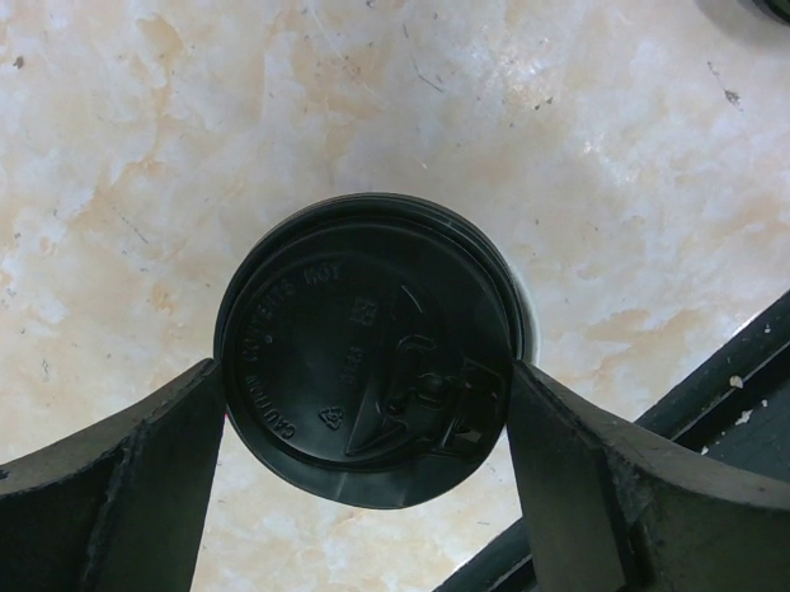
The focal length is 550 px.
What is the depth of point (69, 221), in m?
0.251
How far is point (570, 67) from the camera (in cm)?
22.7
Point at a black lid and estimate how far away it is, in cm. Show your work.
Pixel: (372, 336)
Endpoints: (323, 495), (413, 199)
Size in the image = sqrt((413 - 323)^2 + (495 - 199)^2) = 309 px
Actual size: about 8.8 cm
Depth = focal length * actual size / size in the image = 550 * 8.8 / 309 = 15.7 cm
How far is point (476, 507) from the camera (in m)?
0.283
